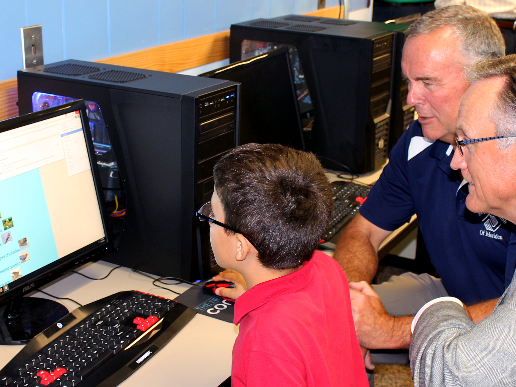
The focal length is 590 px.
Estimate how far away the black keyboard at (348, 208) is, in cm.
190.9
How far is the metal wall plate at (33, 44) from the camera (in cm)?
153.5
